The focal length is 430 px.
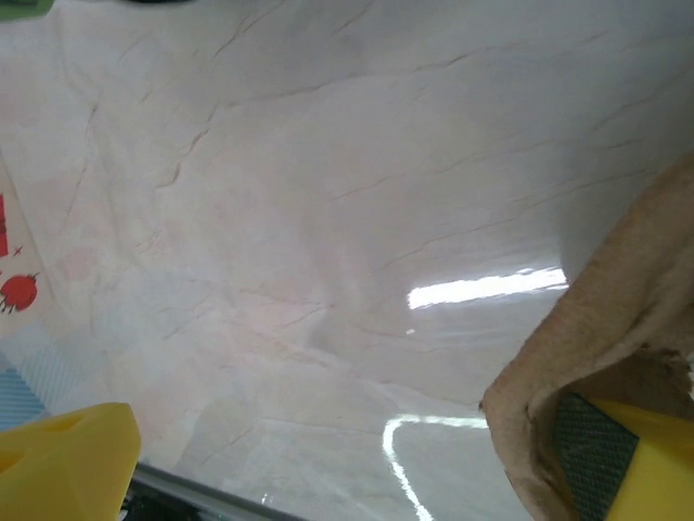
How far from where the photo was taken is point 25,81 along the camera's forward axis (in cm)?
21.7

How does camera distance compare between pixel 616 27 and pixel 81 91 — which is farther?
pixel 81 91

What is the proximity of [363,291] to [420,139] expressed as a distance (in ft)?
0.20

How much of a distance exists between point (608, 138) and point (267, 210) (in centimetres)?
11.3

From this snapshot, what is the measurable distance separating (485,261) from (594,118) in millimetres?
46

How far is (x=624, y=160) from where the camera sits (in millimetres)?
93

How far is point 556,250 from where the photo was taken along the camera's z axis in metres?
0.11

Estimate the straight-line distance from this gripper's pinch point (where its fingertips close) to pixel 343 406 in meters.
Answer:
0.11

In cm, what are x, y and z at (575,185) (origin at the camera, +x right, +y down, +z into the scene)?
(5.6, -1.8, 10.1)

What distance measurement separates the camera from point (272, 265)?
0.18 m

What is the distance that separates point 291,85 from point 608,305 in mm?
104

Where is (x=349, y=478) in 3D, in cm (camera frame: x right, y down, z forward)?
(0.4, 11.9, 23.3)

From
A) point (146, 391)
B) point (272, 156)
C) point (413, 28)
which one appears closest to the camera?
point (413, 28)

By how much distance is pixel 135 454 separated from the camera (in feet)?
0.31

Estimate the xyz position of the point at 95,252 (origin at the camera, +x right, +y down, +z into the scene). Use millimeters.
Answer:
(-159, -6, 273)

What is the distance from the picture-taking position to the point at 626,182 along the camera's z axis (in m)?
0.10

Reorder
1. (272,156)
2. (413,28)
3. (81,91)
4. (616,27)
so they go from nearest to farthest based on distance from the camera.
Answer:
(616,27) < (413,28) < (272,156) < (81,91)

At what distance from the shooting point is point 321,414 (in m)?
0.22

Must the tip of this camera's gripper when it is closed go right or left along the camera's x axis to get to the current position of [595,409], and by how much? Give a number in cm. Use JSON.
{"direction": "right", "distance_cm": 4.7}

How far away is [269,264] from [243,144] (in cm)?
5.1

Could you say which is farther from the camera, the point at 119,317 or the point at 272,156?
the point at 119,317

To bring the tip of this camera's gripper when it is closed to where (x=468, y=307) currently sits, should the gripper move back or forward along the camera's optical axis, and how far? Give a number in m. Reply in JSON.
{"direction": "forward", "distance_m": 0.042}

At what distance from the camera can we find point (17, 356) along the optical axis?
594mm

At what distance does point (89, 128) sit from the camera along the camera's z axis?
0.675 ft

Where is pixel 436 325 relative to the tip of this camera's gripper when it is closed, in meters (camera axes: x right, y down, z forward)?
(0.031, -0.014, 0.053)

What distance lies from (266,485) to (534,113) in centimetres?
30.5

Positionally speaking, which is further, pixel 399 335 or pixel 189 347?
pixel 189 347
